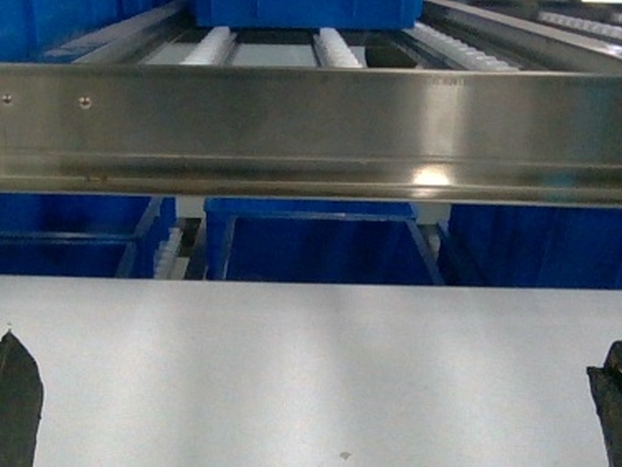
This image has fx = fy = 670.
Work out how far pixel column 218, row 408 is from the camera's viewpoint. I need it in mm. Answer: 440 mm or so.
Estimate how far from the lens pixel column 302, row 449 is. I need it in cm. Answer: Somewhere near 41.4 cm.
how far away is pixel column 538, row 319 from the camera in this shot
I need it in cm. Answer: 55.0 cm.
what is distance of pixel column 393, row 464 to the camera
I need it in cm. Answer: Roughly 40.9 cm.
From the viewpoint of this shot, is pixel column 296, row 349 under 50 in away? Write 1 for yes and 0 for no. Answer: 1
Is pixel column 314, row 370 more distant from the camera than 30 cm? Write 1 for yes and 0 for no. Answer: 1
